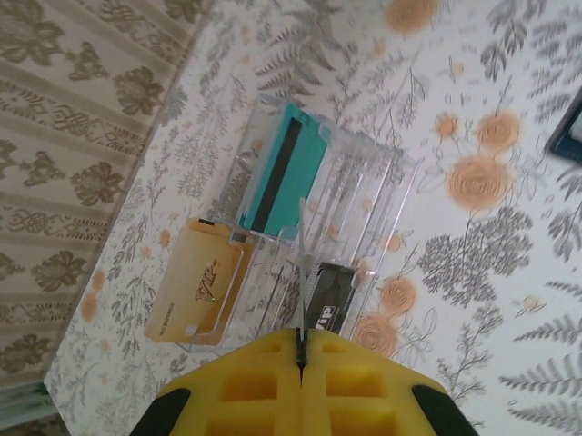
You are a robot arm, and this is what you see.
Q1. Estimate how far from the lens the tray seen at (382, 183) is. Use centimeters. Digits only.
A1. 30.6

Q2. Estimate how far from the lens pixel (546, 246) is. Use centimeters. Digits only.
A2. 23.9

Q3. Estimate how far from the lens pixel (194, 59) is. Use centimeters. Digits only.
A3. 46.5

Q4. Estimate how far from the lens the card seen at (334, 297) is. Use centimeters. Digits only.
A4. 27.9

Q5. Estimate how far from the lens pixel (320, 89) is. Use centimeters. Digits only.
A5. 35.5

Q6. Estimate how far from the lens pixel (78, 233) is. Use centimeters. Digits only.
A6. 50.8

